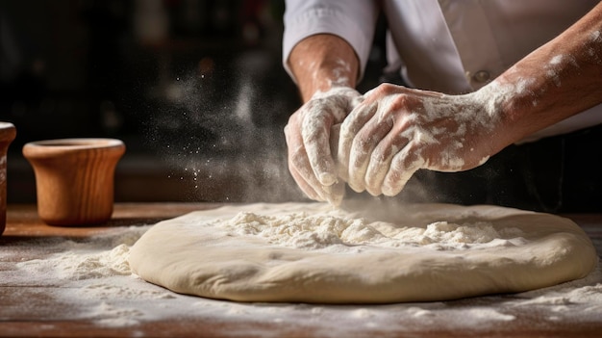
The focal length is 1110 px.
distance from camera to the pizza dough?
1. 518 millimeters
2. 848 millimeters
2. 848 millimeters
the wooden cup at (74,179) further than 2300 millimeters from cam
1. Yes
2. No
2. No
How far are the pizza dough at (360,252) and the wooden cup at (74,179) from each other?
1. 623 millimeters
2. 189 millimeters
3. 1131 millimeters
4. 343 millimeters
4. 343 millimeters
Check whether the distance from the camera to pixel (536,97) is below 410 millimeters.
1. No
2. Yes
1. No
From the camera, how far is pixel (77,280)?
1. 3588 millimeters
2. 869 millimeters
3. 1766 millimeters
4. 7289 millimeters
2. 869 millimeters
